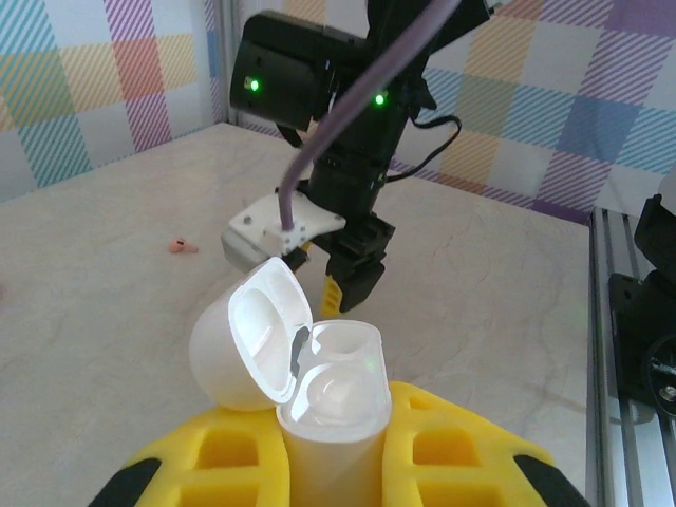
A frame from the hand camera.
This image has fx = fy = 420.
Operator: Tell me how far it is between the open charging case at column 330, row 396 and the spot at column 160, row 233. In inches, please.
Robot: Roughly 19.0 inches.
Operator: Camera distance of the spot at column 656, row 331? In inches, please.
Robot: Roughly 15.6 inches.
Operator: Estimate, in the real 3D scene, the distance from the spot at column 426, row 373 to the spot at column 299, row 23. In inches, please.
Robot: Roughly 11.5 inches.
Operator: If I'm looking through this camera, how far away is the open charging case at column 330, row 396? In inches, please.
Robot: Roughly 3.0 inches.
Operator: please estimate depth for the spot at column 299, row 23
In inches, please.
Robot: Roughly 10.5 inches.
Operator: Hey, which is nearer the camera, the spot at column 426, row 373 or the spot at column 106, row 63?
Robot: The spot at column 426, row 373.
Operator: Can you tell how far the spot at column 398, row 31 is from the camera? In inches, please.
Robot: Roughly 9.3 inches.
